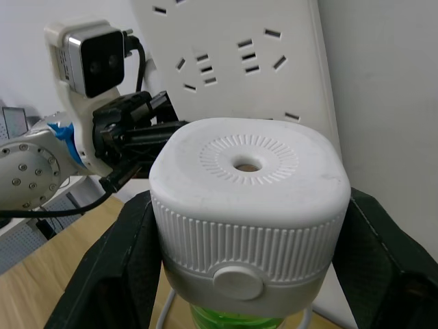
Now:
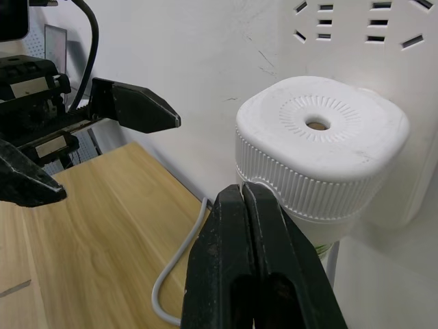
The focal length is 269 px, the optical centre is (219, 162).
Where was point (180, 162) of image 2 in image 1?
hidden
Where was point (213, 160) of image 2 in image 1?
hidden
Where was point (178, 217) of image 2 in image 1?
hidden
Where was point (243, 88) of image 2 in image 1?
hidden
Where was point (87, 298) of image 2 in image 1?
out of view
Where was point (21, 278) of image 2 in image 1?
out of view
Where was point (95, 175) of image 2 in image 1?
[78, 239]
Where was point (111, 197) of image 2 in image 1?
hidden
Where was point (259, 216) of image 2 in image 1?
on the gripper
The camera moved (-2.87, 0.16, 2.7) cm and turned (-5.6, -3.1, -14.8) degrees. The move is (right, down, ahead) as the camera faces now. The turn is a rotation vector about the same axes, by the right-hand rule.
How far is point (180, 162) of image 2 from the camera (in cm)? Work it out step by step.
Match in image 1: hidden, so can't triangulate
Depth ≈ 47.3 cm
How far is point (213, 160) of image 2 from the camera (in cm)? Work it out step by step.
Match in image 1: hidden, so can't triangulate
Depth ≈ 36.1 cm
